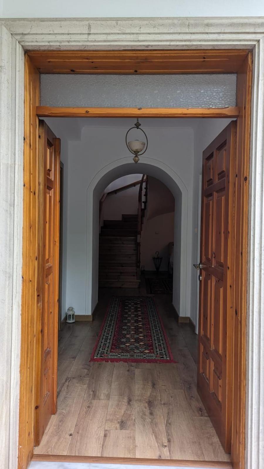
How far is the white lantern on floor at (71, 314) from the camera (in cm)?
510.2
